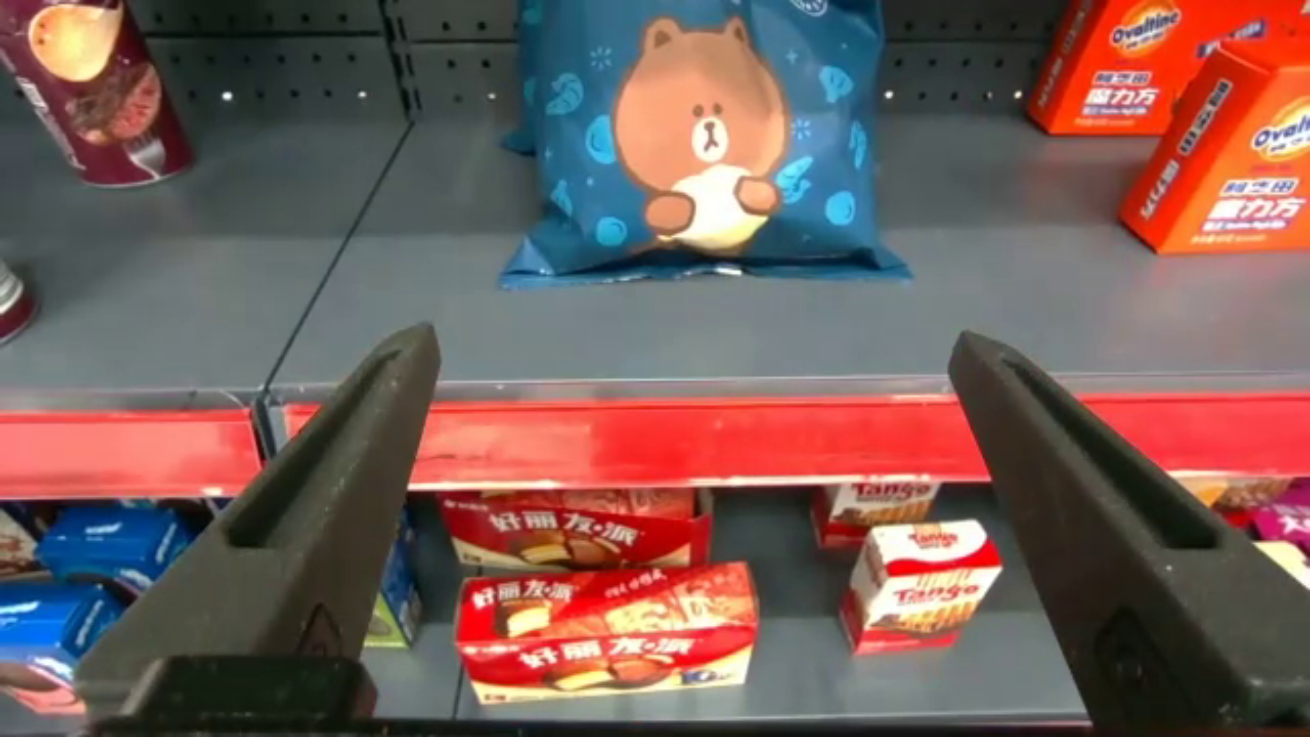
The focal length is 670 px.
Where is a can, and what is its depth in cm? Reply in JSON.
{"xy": [74, 54], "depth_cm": 37.1}
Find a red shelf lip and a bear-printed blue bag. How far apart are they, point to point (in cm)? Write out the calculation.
Red shelf lip: pixel (74, 453), depth ≈ 29.1 cm
Bear-printed blue bag: pixel (703, 111), depth ≈ 32.3 cm
Gap in the image plane ≈ 32.0 cm
Depth gap = 32.3 − 29.1 = 3.2 cm
Straight-line distance = √(gap in the image plane² + depth gap²) = √(32.0² + 3.2²) = 32.2 cm
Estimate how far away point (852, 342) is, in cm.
30.6
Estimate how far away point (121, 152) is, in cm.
40.3
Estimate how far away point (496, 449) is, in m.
0.29
